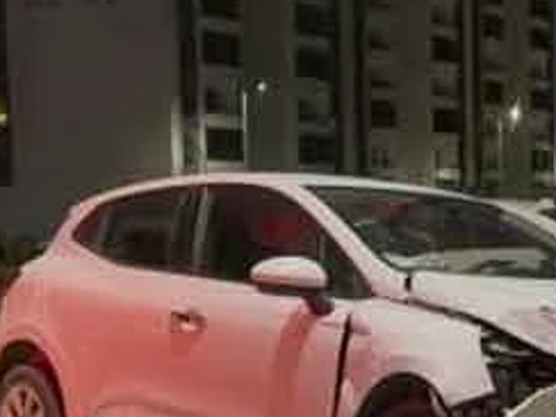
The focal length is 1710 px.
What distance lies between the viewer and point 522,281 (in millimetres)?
7499

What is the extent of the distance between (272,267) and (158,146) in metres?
64.0

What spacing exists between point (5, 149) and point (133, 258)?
65.0 meters

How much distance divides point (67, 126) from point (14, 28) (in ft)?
15.9

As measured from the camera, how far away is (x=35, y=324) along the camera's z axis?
339 inches

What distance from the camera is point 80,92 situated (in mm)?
71784

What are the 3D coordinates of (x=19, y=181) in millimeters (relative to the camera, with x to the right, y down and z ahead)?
(-10635, -1100, 71771)

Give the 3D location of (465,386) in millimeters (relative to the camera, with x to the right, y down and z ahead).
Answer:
(715, 677, 6474)

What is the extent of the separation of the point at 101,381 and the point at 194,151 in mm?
63529

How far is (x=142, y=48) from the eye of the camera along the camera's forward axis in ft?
235

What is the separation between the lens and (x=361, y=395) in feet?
22.5

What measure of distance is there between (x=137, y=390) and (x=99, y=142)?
63598 millimetres

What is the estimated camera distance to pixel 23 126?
72448mm

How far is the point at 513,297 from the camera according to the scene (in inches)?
280

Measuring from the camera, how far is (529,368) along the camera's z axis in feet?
21.8

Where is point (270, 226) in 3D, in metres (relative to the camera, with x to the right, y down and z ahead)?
(-0.04, 0.08, 7.79)

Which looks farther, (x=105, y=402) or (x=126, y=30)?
(x=126, y=30)

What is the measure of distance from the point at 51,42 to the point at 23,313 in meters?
64.8

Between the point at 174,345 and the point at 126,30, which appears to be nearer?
the point at 174,345

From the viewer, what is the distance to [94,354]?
822cm

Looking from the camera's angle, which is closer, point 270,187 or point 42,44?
point 270,187
